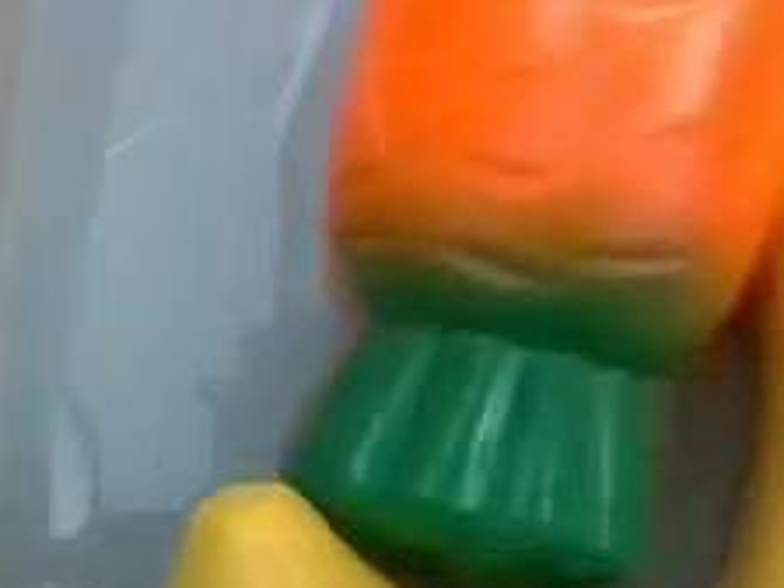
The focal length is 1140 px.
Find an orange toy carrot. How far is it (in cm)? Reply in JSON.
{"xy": [579, 75], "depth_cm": 8.3}
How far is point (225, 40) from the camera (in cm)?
11.9
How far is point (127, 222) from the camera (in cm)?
12.1
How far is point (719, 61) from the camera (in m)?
0.083
